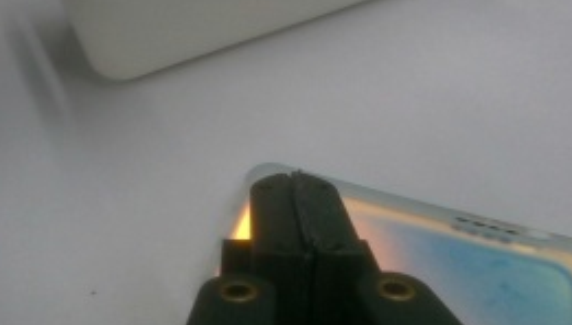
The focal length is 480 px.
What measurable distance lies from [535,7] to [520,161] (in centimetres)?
13.0

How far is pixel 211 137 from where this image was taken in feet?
0.76

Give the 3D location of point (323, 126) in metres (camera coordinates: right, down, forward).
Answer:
(0.018, -0.018, 0.239)

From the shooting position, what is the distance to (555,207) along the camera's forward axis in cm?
21.7

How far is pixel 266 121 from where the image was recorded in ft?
0.78

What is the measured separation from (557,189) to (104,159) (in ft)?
0.68

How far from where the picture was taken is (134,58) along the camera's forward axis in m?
0.24

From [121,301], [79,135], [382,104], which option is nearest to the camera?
[121,301]

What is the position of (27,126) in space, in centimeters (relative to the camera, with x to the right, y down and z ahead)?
(-12.9, -1.8, 22.8)

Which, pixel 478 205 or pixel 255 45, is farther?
pixel 255 45

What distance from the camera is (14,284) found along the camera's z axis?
0.18 metres

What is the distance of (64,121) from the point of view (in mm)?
231

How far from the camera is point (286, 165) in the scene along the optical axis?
0.22 metres

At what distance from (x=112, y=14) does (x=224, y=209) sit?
0.10m

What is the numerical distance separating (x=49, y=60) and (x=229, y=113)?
11.0 cm

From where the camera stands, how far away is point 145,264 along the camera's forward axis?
7.43 inches

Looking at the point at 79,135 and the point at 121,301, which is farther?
the point at 79,135

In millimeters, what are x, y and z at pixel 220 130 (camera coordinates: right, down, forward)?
(-33, -16, 234)

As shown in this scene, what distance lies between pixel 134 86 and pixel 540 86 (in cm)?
21.6

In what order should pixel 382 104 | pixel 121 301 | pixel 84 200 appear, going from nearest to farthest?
pixel 121 301
pixel 84 200
pixel 382 104

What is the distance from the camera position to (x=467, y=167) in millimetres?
228

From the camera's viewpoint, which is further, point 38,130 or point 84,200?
point 38,130

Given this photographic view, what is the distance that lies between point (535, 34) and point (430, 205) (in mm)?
148
